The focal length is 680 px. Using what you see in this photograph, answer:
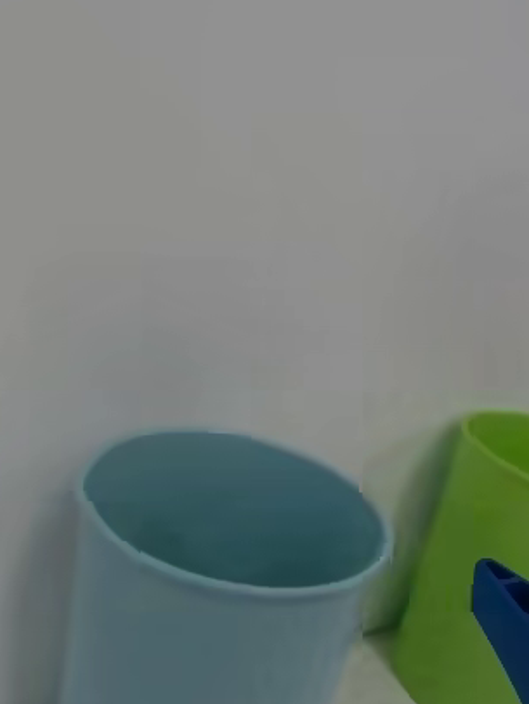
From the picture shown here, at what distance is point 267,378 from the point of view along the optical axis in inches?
18.20

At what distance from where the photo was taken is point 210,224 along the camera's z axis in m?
0.41

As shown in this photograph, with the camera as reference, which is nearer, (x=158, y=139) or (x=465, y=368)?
(x=158, y=139)

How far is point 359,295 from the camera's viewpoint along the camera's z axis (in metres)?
0.48

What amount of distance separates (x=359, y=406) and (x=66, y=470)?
0.22 meters

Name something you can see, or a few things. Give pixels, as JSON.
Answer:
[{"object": "lime green bin", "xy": [472, 642]}]

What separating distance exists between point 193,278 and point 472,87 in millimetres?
235

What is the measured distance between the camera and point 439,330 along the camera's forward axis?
0.53m

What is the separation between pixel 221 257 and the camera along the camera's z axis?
416mm

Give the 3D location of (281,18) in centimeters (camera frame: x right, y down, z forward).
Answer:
(0.9, -18.6, 39.3)

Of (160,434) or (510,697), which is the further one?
(510,697)

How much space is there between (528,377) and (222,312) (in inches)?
12.41

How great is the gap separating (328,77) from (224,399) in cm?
20.7

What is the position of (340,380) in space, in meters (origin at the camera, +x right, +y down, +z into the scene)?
(0.055, 0.021, 0.497)

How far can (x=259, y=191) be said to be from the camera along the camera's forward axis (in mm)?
416

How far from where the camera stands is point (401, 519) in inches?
22.86

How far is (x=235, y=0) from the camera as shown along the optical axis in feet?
1.23

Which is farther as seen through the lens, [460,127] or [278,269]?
[460,127]
